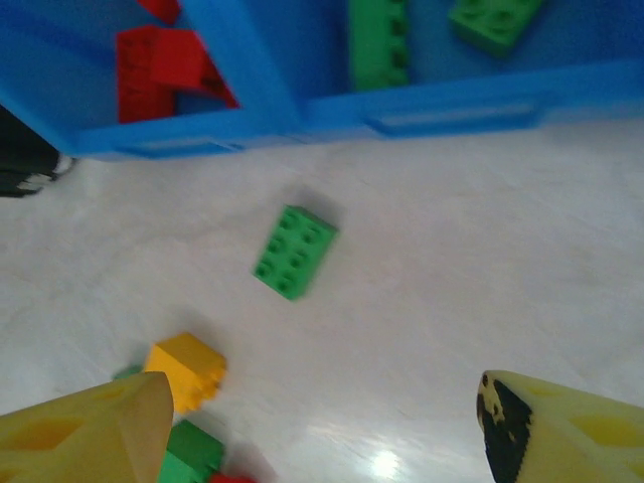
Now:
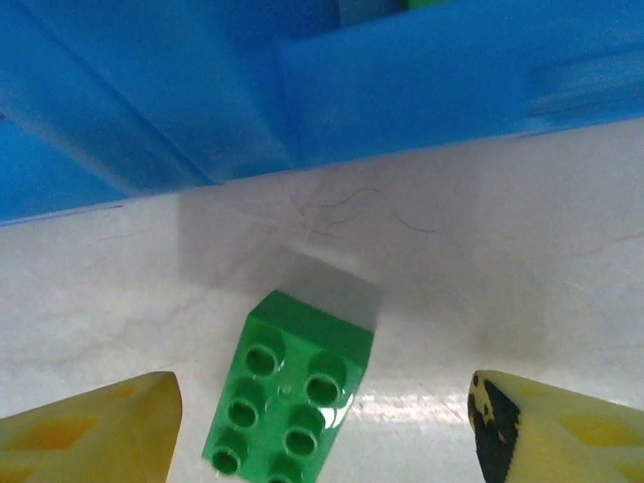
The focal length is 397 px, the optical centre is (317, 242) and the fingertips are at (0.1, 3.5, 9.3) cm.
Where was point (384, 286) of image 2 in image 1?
[348, 208]
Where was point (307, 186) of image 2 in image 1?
[320, 158]
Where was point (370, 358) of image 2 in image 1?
[337, 244]
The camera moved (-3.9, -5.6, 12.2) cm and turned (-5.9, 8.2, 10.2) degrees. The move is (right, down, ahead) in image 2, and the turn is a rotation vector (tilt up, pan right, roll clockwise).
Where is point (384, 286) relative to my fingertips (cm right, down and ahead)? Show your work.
Same point in image 1: (348, 208)
Lens distortion: small
Corrected for the turn = (348, 208) rotated by (5.9, -8.2, -10.2) degrees = (281, 166)
Disparity in y = 166 - 286 = -120 px
Pixels from centre = 166 - 242 = -76 px
Depth = (focal length × move down - pixels from centre × move ahead) / disparity = (397 × (-5.6) - (-76) × 12.2) / (-120) = (-2223.2 - (-927.2)) / (-120) = -1296 / (-120) = 10.8 cm
Right of the camera = (x - centre x) × depth / focal length = (384 - 317) × 10.8 / 397 = 1.8 cm
Down from the camera = (y - centre y) × depth / focal length = (286 - 242) × 10.8 / 397 = 1.2 cm
From the fingertips = (right, down, depth) - fingertips = (1.8, 1.2, 10.8) - (0.1, 3.5, 9.3) = (1.7, -2.3, 1.5) cm
Would the fingertips close on that exact spot? no
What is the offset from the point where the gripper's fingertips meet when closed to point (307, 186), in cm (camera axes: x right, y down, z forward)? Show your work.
Same point in image 1: (320, 158)
Lens distortion: small
Corrected for the turn = (320, 158) rotated by (5.9, -8.2, -10.2) degrees = (243, 119)
Disparity in y = 119 - 186 = -67 px
Pixels from centre = 119 - 242 = -123 px
Depth = (focal length × move down - pixels from centre × move ahead) / disparity = (397 × (-5.6) - (-123) × 12.2) / (-67) = (-2223.2 - (-1500.6)) / (-67) = -722.6 / (-67) = 10.8 cm
Right of the camera = (x - centre x) × depth / focal length = (307 - 317) × 10.8 / 397 = -0.3 cm
Down from the camera = (y - centre y) × depth / focal length = (186 - 242) × 10.8 / 397 = -1.5 cm
From the fingertips = (right, down, depth) - fingertips = (-0.3, -1.5, 10.8) - (0.1, 3.5, 9.3) = (-0.4, -5.0, 1.5) cm
Would the fingertips close on that exact spot? no
